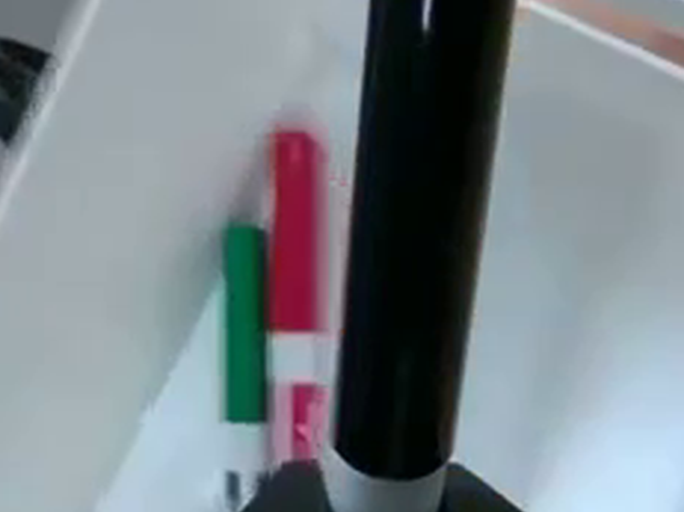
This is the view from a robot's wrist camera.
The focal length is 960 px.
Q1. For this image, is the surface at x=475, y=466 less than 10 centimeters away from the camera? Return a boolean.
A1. false

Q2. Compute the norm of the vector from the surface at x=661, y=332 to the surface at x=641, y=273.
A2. 1.3 centimeters

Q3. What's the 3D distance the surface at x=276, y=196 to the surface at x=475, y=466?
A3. 7.7 centimeters

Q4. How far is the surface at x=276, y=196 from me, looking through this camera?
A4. 22.4 centimeters

